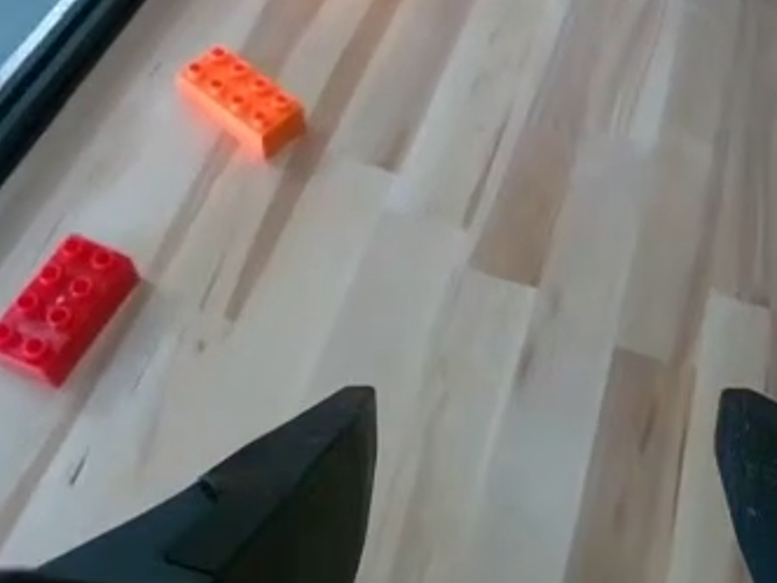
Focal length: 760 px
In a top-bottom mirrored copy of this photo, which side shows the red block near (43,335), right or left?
left
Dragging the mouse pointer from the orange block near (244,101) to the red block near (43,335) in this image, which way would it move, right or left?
left
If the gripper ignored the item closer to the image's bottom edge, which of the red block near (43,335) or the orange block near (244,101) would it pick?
the orange block
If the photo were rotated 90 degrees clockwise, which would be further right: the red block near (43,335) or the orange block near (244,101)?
the orange block
